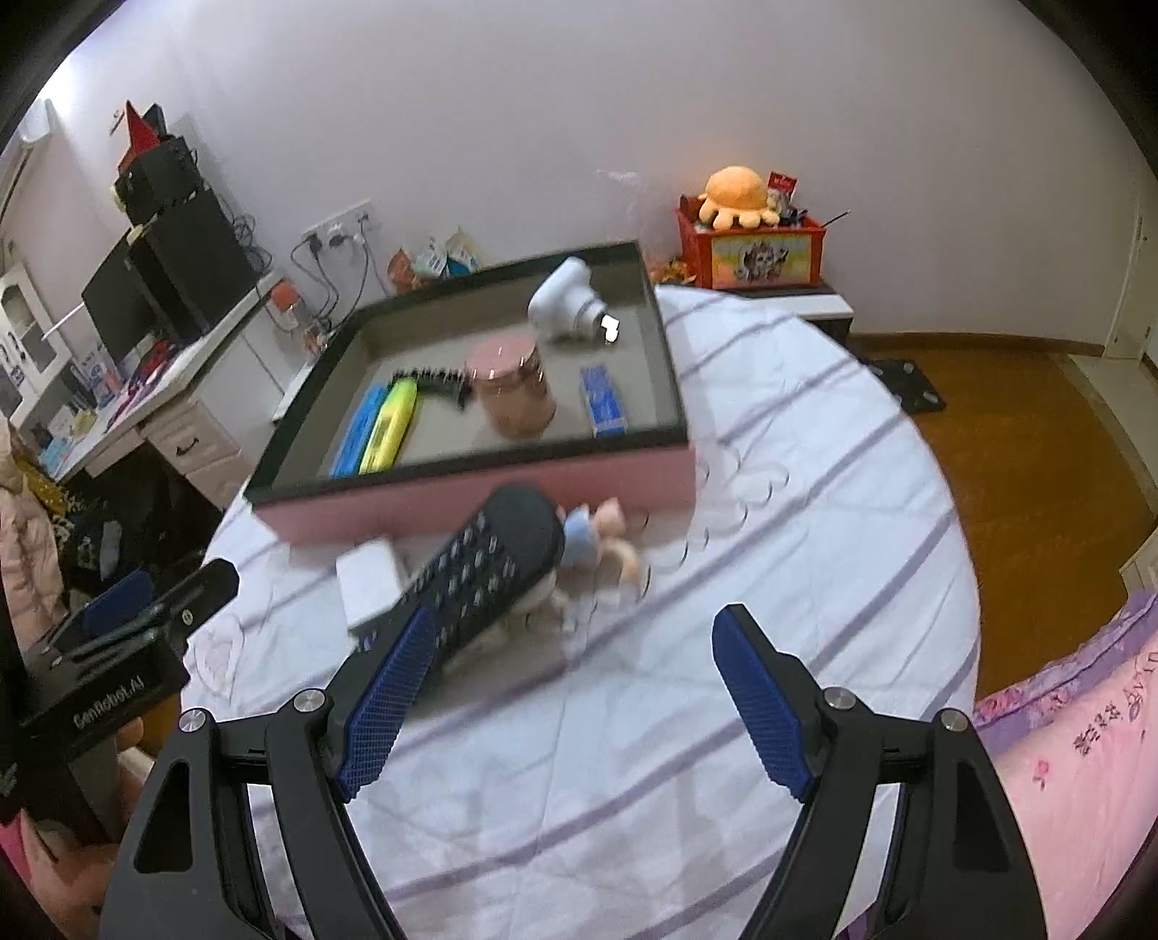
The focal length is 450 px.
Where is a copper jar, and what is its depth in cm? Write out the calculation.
Position in the image: (504, 366)
Endpoints: (478, 397), (544, 376)
Size in pixels = sqrt((544 - 478)^2 + (397 - 376)^2) = 69 px
Actual size: about 4.2 cm
Depth = focal length * actual size / size in pixels = 450 * 4.2 / 69 = 27.4 cm
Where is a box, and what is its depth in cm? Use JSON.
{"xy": [452, 458], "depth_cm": 21.1}
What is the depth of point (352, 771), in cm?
6.2
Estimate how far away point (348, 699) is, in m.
0.073
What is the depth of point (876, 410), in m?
0.239
